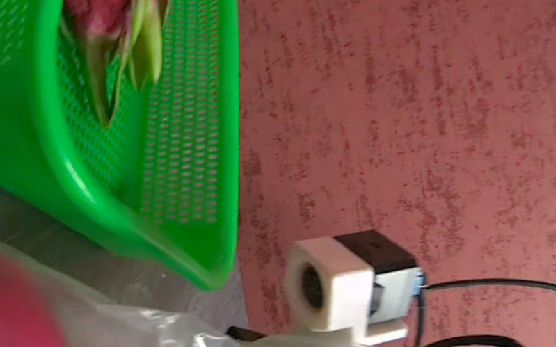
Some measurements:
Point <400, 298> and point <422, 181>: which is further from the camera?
point <422, 181>
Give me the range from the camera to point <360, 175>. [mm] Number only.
765
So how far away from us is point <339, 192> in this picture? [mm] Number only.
773
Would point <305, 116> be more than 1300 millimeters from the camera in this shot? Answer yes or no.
No.
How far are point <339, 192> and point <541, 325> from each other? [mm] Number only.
306
